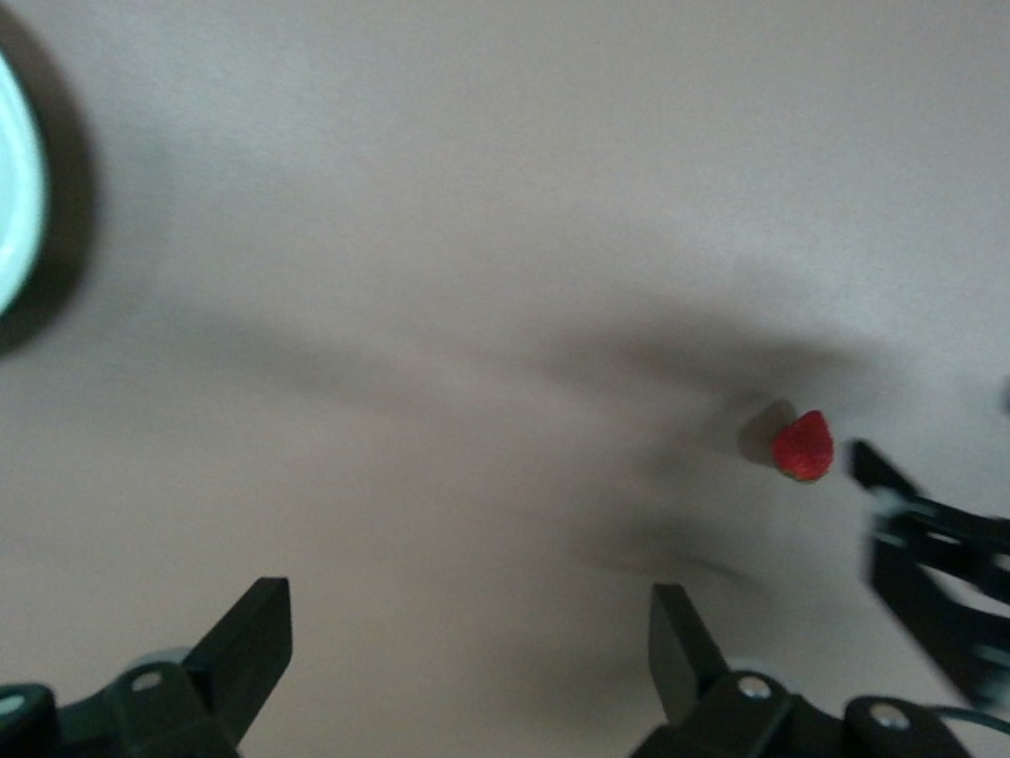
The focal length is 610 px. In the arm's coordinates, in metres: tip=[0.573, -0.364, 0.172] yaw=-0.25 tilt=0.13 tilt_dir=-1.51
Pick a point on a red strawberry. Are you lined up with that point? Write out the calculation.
Red strawberry: at (805, 446)
Where the gripper would land: (477, 432)
Gap right in the image ~ 0.170 m
Gap up in the image ~ -0.006 m
Image right, in the arm's axes = (cos(yaw), sin(yaw)) = (cos(-0.25), sin(-0.25)) = (0.969, -0.247)
Image up, in the arm's axes = (-sin(yaw), cos(yaw)) = (0.247, 0.969)
Move = gap right * image right + gap up * image up = 0.170 * (0.969, -0.247) + (-0.006) * (0.247, 0.969) = (0.163, -0.048) m
New position = tip + move = (0.573, -0.364) + (0.163, -0.048) = (0.736, -0.412) m
Distance to move = sqrt(0.163**2 + (-0.048)**2) = 0.170 m
Lined up (within 0.02 m)? 0.170 >= 0.02, so no
